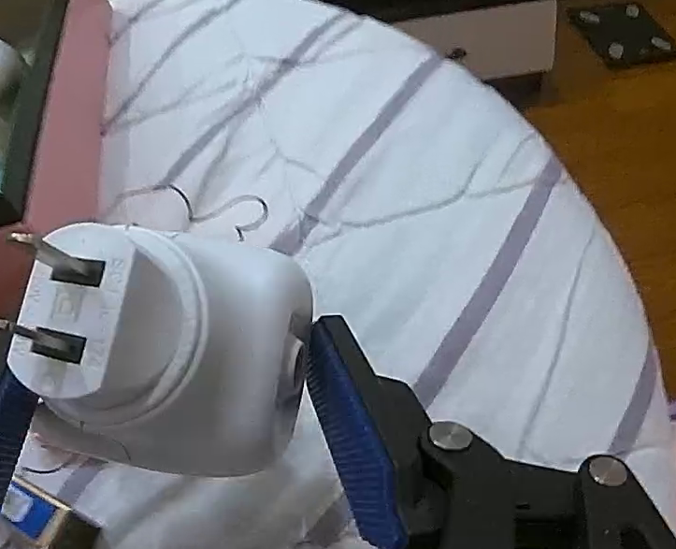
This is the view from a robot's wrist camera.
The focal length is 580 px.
Q1. Calculate the distance from the spot at pixel 198,433 to the spot at pixel 619,272. In cm, please. Return JSON.
A1. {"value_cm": 14.6}

Q2. Calculate the distance from the spot at pixel 4,363 to the spot at pixel 378,143. In cm, please. Return JSON.
A2. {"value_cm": 16.2}

Q3. Calculate the distance from the spot at pixel 222,296 to the spot at pixel 538,212. In cm, please. Return JSON.
A3. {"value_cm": 13.0}

Q4. Depth reading at the spot at pixel 4,363 in cm? Return JSON.
A4. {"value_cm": 8.6}

Q5. Please tell me whether the spot at pixel 538,212 or the spot at pixel 78,60 is farther from the camera. Return JSON.
A5. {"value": "spot at pixel 78,60"}

Q6. Camera distance of the spot at pixel 378,143 in cm? Return JSON.
A6. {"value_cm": 21.6}

Q7. Would the spot at pixel 619,272 be farther from the viewpoint than the spot at pixel 198,433? Return JSON.
A7. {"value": true}

